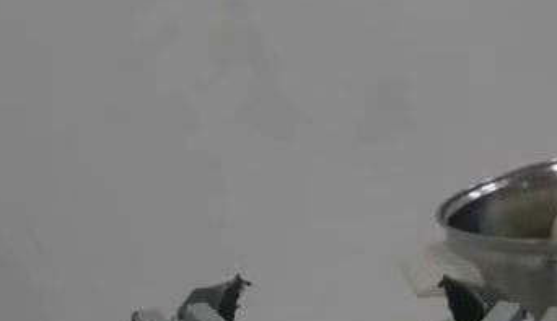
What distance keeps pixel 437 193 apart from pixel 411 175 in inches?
1.71

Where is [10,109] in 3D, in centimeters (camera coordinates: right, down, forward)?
(-30.9, -5.8, 64.1)

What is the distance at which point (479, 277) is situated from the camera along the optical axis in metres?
0.343

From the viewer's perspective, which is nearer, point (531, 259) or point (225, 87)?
point (531, 259)

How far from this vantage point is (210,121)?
663 mm

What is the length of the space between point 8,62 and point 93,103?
0.337 ft

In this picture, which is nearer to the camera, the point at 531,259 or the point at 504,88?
the point at 531,259

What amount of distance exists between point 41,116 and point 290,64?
30.0 centimetres

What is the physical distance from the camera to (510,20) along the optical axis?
2.205 feet

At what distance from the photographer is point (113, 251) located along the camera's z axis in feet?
2.187

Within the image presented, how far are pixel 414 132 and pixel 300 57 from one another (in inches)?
6.86

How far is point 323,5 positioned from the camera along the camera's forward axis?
0.661 m

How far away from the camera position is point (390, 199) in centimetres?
68.8

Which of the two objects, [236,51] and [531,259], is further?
[236,51]

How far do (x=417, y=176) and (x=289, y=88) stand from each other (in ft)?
0.661

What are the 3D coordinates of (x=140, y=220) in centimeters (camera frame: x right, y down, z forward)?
(-16.6, 7.3, 66.6)

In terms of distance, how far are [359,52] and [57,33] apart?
1.173ft

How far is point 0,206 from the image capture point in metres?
0.649

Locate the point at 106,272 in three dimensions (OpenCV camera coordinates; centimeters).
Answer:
(-20.8, 13.7, 66.8)

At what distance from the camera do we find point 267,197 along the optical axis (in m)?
0.677

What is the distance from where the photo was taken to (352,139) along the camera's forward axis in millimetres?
678
